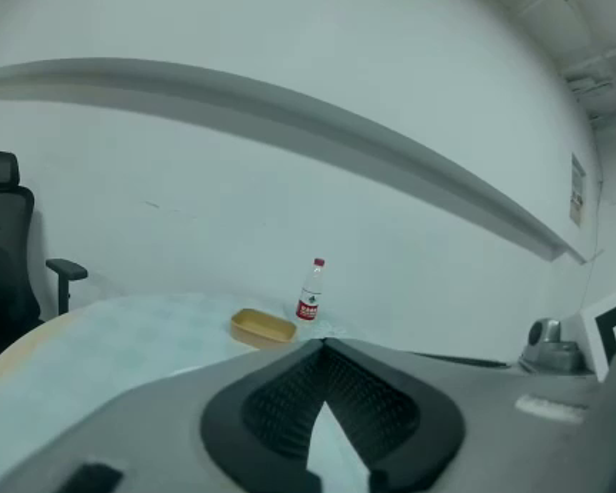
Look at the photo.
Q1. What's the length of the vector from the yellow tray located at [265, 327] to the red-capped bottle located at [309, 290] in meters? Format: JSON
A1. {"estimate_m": 0.174}

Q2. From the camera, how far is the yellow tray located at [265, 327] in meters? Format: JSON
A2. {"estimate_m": 0.609}

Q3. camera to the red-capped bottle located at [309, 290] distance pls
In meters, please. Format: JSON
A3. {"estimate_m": 0.665}

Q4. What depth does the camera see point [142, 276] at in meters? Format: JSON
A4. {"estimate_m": 0.788}

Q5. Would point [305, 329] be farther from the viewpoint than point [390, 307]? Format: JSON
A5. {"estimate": false}

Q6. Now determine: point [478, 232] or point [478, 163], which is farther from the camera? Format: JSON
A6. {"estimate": "point [478, 232]"}

